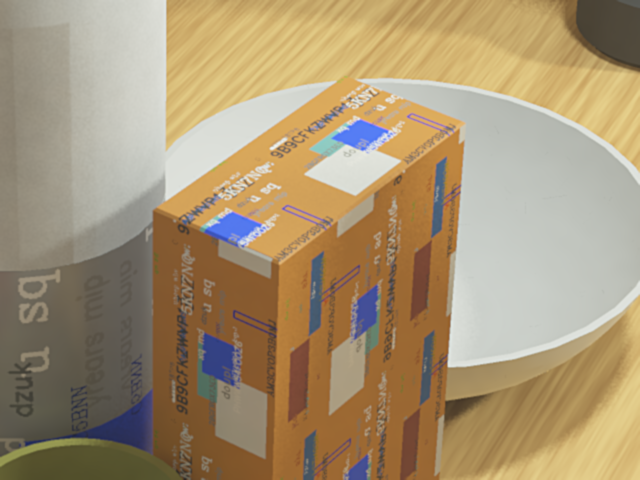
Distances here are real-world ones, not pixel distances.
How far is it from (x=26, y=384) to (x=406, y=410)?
0.379 feet

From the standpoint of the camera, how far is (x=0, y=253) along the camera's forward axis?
0.764 meters

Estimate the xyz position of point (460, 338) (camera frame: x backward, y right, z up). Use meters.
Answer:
(-1.006, 0.051, -0.036)

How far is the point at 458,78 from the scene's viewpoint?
116.8 cm

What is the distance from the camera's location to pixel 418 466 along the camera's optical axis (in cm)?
84.6

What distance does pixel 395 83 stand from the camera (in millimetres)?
1068

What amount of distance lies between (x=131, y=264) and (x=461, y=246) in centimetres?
28.7

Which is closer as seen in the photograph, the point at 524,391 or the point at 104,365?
the point at 104,365

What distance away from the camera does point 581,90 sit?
1163 millimetres

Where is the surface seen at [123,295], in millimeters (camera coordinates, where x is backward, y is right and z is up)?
(-790, -56, -16)

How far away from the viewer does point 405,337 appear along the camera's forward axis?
806mm

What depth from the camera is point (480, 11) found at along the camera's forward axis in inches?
47.91

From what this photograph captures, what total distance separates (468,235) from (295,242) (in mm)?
327

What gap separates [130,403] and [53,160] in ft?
0.317

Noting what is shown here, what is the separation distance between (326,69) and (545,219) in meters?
0.163

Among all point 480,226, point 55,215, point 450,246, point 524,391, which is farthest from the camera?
point 480,226

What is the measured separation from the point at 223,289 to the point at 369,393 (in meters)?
0.075

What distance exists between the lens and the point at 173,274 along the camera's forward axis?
0.753m

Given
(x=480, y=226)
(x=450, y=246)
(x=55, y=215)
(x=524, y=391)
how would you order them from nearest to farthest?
(x=55, y=215), (x=450, y=246), (x=524, y=391), (x=480, y=226)

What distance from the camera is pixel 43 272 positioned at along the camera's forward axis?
2.524 ft

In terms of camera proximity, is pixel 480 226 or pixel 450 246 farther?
pixel 480 226

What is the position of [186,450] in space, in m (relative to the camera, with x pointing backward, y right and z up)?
(-0.783, -0.038, -0.060)

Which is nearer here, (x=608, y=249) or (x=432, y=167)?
(x=432, y=167)
